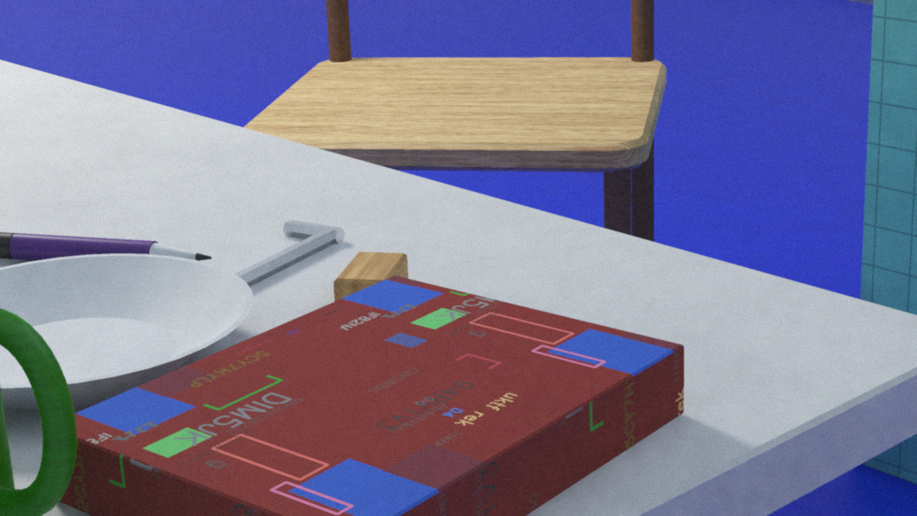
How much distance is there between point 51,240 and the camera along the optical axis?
2.623 feet

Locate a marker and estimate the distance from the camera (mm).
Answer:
(82, 246), 794 mm

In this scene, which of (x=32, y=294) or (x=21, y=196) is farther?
(x=21, y=196)

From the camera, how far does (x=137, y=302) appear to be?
0.721 meters

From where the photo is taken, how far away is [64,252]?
0.796 m

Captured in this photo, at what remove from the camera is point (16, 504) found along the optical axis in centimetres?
49.9

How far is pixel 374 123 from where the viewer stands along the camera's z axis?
68.77 inches

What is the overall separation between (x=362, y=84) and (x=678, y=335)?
4.216ft

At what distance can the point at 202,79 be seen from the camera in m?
4.128

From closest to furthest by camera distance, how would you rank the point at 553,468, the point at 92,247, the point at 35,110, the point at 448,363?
1. the point at 553,468
2. the point at 448,363
3. the point at 92,247
4. the point at 35,110

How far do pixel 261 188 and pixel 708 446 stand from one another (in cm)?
40.3

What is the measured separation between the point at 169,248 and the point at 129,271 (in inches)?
2.11

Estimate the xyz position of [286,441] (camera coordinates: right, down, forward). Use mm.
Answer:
(-56, 60, 533)

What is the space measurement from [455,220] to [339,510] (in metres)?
0.373

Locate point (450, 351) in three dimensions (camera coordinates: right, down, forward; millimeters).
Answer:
(-3, 34, 601)

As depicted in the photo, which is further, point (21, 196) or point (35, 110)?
point (35, 110)

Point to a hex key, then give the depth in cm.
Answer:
[295, 252], 78.6 cm

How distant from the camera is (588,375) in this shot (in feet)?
1.886

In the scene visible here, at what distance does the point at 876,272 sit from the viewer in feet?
6.124
